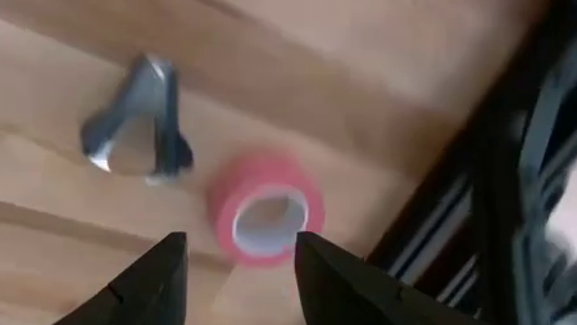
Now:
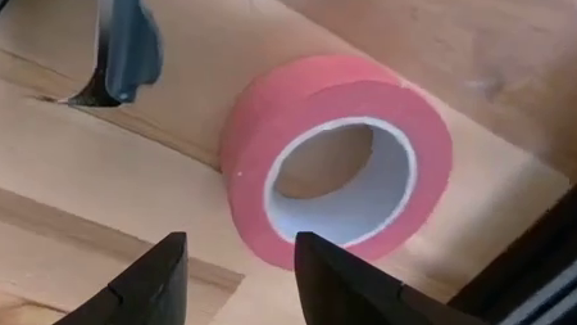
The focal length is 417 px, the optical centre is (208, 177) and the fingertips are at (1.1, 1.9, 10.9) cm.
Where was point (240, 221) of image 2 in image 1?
[219, 240]
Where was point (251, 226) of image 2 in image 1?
[226, 244]
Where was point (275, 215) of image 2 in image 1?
[238, 238]
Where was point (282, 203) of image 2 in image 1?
[241, 232]
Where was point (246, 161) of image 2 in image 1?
[225, 208]
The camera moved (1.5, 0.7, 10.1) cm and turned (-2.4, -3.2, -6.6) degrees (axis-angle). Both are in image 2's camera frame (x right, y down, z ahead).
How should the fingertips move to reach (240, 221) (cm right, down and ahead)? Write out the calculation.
Match in image 1: (219, 240)
Lens distortion: too large to triangulate
Estimated depth ≈ 11.2 cm
Right of the camera = (x - centre x) * depth / focal length = (240 - 208) * 11.2 / 417 = 0.9 cm
Down from the camera = (y - centre y) * depth / focal length = (221 - 177) * 11.2 / 417 = 1.2 cm
Offset = (right, down, depth) - fingertips = (0.9, 1.2, 11.2) - (1.1, 1.9, 10.9) = (-0.2, -0.7, 0.3) cm
Would the fingertips close on that exact spot? maybe
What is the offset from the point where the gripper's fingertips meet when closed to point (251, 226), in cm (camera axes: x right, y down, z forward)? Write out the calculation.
Match in image 1: (226, 244)
Lens distortion: too large to triangulate
Estimated depth ≈ 11.3 cm
Right of the camera = (x - centre x) * depth / focal length = (251 - 208) * 11.3 / 417 = 1.2 cm
Down from the camera = (y - centre y) * depth / focal length = (226 - 177) * 11.3 / 417 = 1.3 cm
Offset = (right, down, depth) - fingertips = (1.2, 1.3, 11.3) - (1.1, 1.9, 10.9) = (0.1, -0.6, 0.4) cm
Would the fingertips close on that exact spot? maybe
